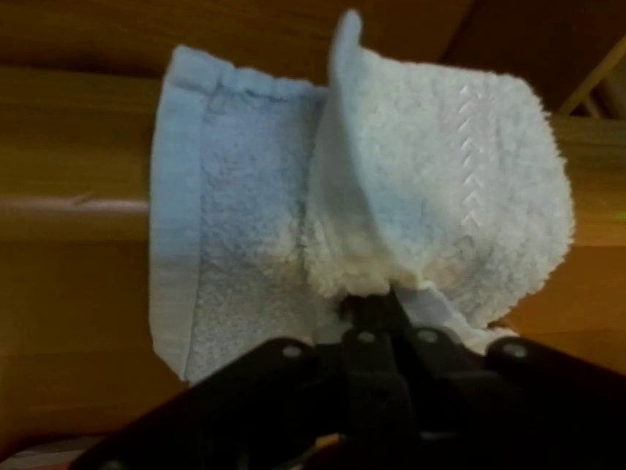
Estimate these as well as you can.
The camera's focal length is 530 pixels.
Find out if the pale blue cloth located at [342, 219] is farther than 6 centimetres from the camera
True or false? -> true
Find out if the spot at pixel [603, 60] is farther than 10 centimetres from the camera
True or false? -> true
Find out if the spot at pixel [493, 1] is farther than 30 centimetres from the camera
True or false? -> true
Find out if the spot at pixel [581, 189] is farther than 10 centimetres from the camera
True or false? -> true
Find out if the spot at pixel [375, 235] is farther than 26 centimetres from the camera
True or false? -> false
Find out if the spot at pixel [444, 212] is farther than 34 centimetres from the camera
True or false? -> false
